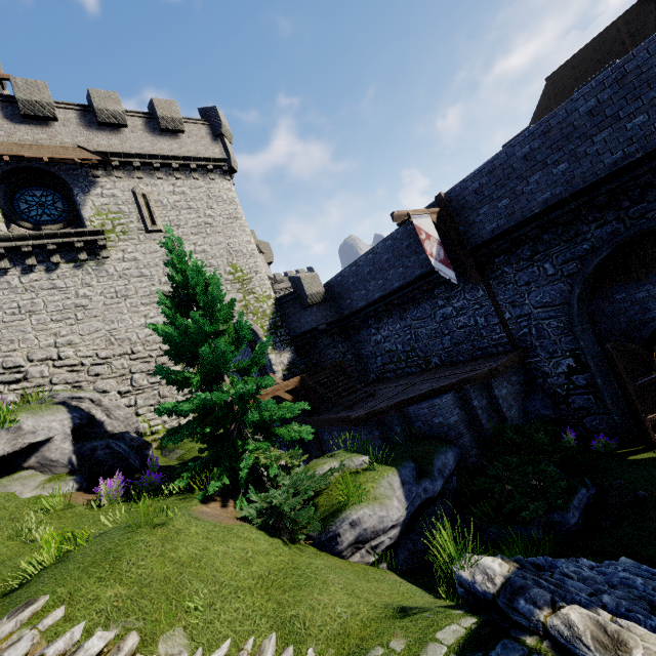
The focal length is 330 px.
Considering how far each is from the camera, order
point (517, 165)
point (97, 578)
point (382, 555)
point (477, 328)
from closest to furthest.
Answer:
1. point (97, 578)
2. point (382, 555)
3. point (517, 165)
4. point (477, 328)

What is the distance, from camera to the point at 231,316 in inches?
404

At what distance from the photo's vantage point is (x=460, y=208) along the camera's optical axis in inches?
518

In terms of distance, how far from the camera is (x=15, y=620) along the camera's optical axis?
150 inches

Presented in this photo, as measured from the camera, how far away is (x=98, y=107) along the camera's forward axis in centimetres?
1680

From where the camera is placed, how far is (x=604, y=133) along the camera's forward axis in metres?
9.38

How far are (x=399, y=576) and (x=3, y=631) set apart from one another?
6.10 metres

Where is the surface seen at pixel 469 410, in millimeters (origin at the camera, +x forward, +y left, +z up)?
(11703, -5065, -2944)

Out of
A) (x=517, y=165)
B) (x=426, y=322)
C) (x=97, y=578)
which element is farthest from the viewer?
(x=426, y=322)

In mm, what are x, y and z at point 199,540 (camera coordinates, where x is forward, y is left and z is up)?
(5328, 2090, -3455)

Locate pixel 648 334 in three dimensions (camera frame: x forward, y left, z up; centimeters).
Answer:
(1061, -1036, -22)

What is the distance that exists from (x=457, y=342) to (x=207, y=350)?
11.5 metres

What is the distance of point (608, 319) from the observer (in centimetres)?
1152

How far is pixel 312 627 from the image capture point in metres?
4.43

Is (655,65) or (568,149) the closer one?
(655,65)

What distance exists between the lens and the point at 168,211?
18.2 meters

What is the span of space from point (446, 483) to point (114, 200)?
64.0 feet

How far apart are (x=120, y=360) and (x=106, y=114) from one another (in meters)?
12.9

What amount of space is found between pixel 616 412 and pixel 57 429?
673 inches

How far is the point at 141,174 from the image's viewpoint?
58.4 feet

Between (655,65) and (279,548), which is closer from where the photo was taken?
(279,548)

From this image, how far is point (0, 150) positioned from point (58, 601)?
719 inches

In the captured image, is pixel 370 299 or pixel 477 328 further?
pixel 370 299
